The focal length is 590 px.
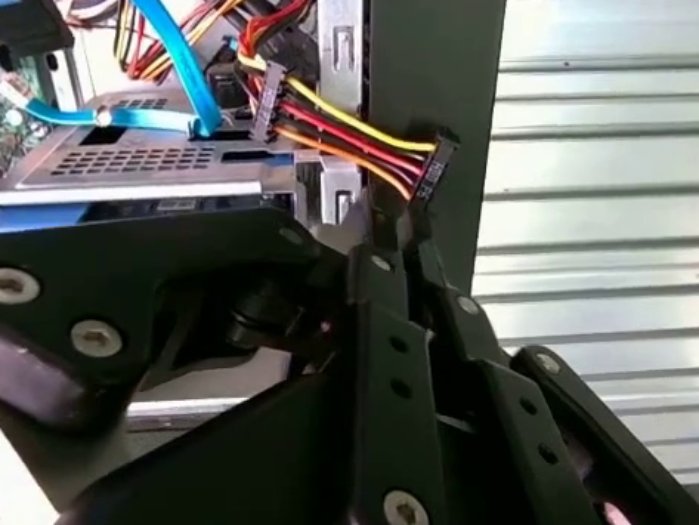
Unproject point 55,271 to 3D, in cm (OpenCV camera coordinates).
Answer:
(-4.1, 0.1, 8.0)

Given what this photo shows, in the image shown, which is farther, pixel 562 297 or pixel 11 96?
pixel 562 297

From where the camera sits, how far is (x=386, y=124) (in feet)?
0.545

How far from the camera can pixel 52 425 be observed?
70 millimetres

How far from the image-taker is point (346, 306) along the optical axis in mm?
109

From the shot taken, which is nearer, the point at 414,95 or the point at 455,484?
the point at 455,484

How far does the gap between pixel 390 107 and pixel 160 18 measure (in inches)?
3.48

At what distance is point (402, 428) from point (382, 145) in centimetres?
10.1

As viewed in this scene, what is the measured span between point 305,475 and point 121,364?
27 mm

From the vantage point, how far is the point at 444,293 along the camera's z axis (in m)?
0.127

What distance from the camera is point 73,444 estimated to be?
2.79 inches

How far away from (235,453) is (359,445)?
15mm

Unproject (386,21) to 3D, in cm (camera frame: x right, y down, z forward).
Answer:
(1.0, -6.3, 15.3)

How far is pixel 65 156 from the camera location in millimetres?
228

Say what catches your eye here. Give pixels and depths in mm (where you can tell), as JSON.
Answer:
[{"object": "black power connector", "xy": [432, 161], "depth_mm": 159}, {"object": "thin blue cable", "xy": [158, 14]}]

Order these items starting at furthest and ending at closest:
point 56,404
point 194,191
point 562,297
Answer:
point 562,297
point 194,191
point 56,404

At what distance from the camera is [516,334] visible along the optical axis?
43.8 centimetres

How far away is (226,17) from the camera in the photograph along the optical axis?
0.793 ft
